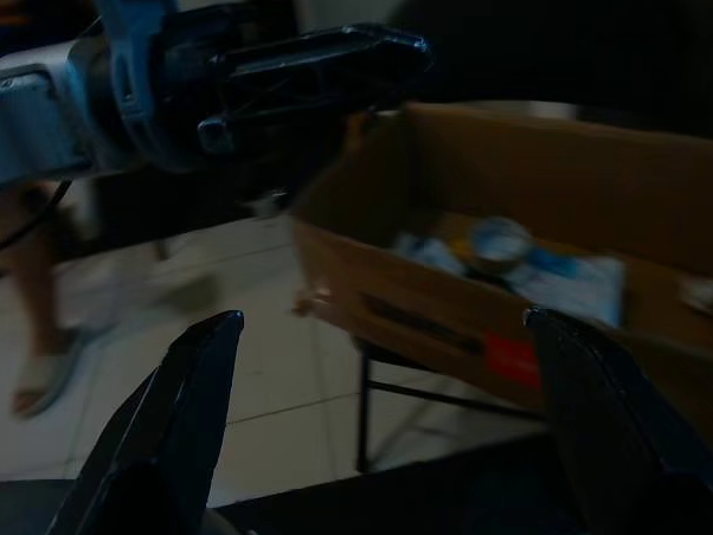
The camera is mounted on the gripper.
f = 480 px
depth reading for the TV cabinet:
Not in this picture.
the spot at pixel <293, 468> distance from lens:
0.841 metres.
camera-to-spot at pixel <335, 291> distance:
0.495 metres.
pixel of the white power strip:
No white power strip in view.
